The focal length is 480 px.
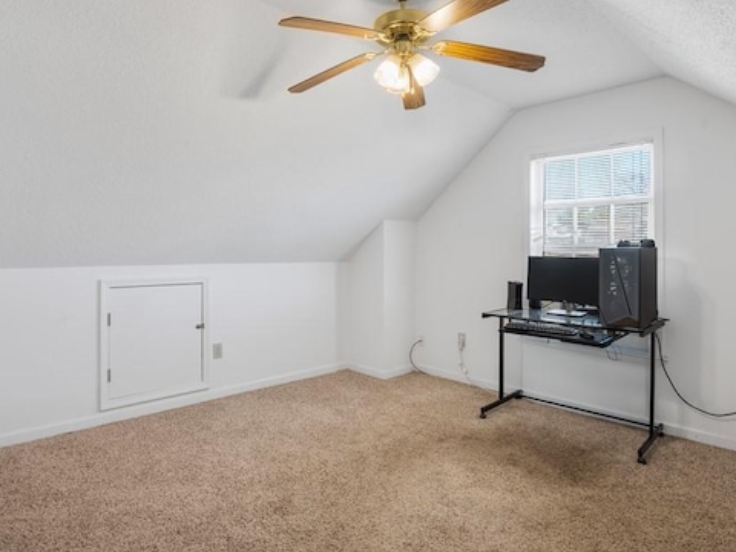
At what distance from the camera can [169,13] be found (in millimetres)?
2079

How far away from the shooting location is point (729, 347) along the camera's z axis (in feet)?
10.1

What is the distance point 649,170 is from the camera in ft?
11.1

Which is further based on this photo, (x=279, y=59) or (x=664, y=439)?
(x=664, y=439)

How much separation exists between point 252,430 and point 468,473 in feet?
4.71

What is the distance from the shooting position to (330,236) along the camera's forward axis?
14.0 feet

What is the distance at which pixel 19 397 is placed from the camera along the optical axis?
113 inches

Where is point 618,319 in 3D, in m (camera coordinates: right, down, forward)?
(1.48, 0.26, 2.95)

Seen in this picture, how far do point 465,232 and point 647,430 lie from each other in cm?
201

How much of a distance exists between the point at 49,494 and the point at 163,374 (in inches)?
51.1

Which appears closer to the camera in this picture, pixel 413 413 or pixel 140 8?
pixel 140 8

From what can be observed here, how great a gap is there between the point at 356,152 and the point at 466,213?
1328mm

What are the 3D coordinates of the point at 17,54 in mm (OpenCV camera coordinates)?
(-1493, -943, 1958)

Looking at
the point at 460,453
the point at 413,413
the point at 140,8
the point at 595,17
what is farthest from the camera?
the point at 413,413

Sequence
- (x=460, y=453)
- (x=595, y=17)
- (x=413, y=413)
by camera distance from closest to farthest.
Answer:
(x=595, y=17), (x=460, y=453), (x=413, y=413)

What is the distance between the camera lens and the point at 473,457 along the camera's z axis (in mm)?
2838

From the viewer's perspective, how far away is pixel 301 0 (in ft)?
7.24

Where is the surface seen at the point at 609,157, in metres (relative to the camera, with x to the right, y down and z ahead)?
(1.74, -0.86, 3.57)

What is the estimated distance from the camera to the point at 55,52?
6.63 feet

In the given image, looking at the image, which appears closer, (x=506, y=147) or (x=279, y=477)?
(x=279, y=477)

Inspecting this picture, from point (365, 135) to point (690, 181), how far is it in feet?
6.93

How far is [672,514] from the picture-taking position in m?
2.28

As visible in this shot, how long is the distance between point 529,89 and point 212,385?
329 cm
